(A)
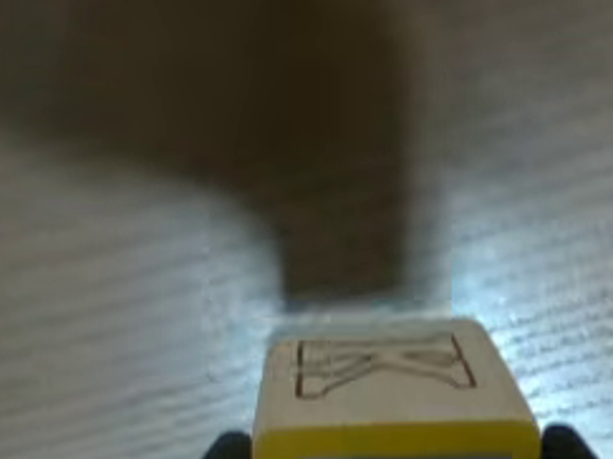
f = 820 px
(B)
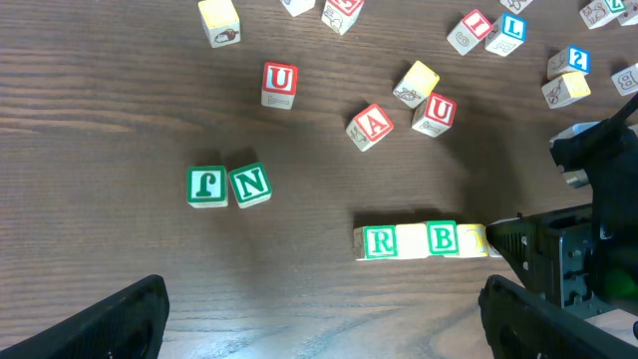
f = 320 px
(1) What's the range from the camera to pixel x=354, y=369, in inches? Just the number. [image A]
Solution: 3.5
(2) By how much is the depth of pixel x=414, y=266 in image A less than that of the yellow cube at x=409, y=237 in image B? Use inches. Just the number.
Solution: 5.8
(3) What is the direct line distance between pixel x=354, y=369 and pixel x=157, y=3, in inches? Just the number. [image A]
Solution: 2.5
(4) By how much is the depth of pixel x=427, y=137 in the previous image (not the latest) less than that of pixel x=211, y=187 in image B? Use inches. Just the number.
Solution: 5.3
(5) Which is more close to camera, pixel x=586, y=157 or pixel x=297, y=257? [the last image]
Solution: pixel x=586, y=157
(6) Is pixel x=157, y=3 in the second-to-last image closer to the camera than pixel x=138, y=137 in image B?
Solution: Yes
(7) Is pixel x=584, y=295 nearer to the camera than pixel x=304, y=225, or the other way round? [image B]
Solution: pixel x=584, y=295
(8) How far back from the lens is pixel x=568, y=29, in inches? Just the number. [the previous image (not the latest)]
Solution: 4.8
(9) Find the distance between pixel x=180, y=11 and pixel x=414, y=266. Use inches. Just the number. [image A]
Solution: 2.2
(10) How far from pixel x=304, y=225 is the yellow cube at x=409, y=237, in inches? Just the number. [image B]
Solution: 3.7
